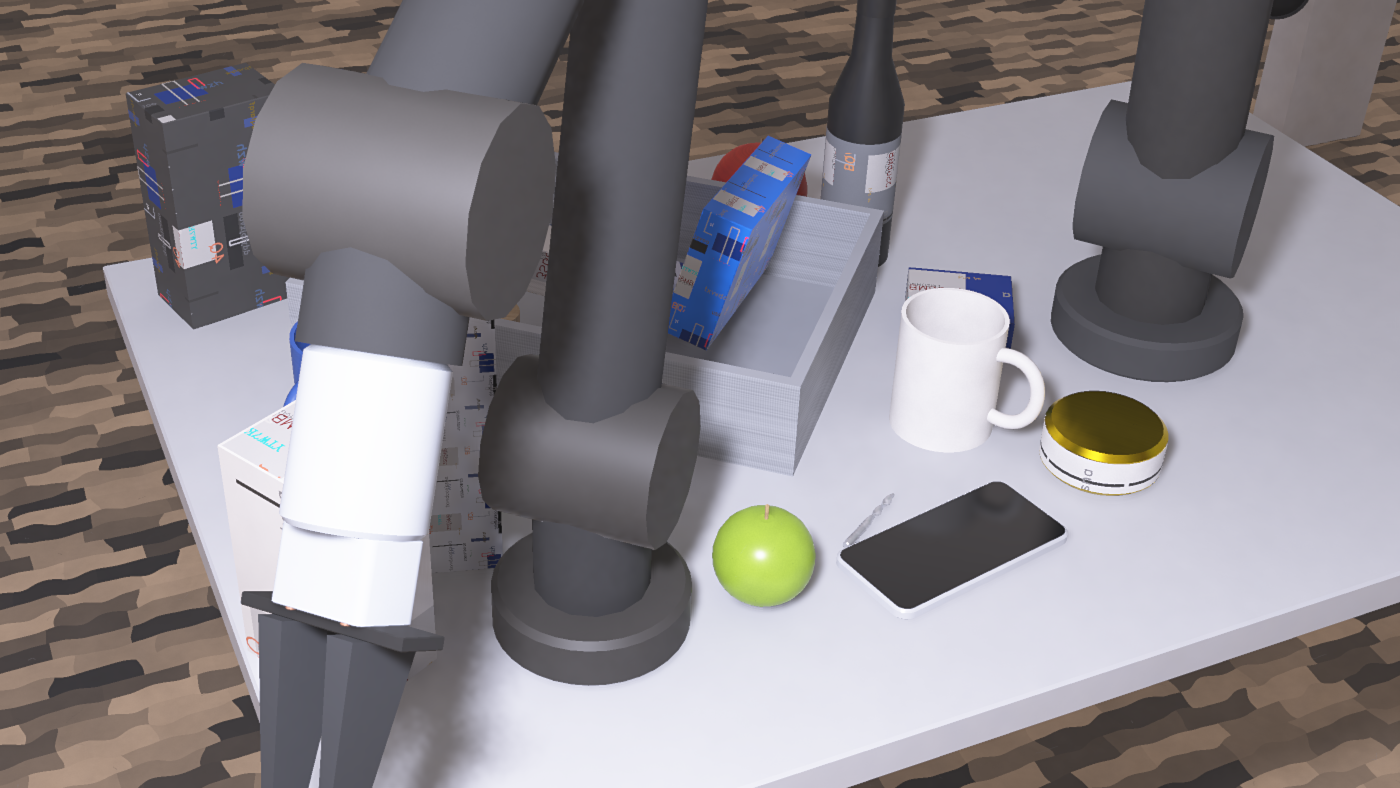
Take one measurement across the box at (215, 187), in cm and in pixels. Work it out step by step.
Physical size ~ 18.3 cm
Edge pixels: (197, 75), (236, 315)
Size in the image = sqrt((236 - 197)**2 + (315 - 75)**2) = 243 px
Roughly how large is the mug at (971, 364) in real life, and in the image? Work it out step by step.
Physical size ~ 11.2 cm
Edge pixels: (961, 450), (980, 294)
Size in the image = sqrt((980 - 961)**2 + (450 - 294)**2) = 157 px
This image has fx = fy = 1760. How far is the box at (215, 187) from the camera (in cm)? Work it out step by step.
Distance from the camera = focal length * physical size / size in the image = 1760 * 18.3 / 243 = 132.5 cm
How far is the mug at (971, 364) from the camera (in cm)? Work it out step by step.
Distance from the camera = focal length * physical size / size in the image = 1760 * 11.2 / 157 = 125.6 cm
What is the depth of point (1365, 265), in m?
1.485
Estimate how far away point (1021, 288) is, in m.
1.433
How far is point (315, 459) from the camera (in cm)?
72.1
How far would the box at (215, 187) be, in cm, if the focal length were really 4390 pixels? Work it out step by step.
Distance from the camera = focal length * physical size / size in the image = 4390 * 18.3 / 243 = 330.6 cm
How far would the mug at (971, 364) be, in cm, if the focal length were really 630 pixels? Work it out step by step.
Distance from the camera = focal length * physical size / size in the image = 630 * 11.2 / 157 = 44.9 cm
